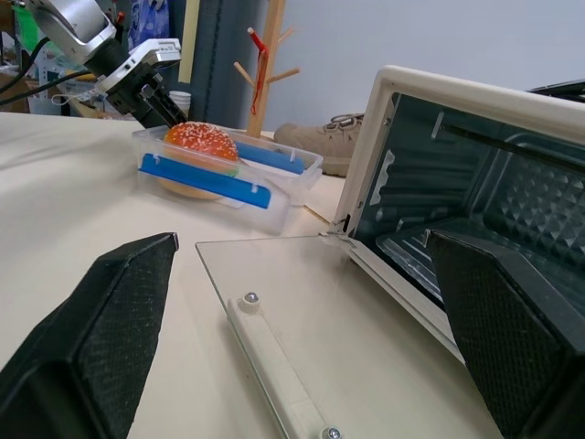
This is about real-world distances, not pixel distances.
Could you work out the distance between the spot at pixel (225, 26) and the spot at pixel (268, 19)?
41.0 cm
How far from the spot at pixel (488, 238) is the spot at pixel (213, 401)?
35.3 cm
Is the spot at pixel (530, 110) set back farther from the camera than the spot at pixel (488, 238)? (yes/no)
no
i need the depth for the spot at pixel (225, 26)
97.3 cm
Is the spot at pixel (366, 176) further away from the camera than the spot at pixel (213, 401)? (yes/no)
yes
